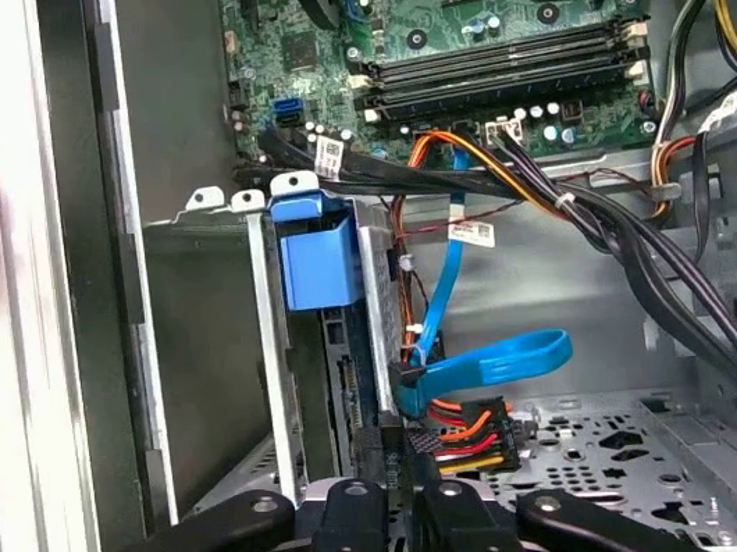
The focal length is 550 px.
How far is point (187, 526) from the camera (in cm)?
9.9
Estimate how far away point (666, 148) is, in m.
0.281
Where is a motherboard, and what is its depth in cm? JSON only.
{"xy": [384, 21], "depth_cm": 33.0}
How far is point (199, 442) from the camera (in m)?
0.245
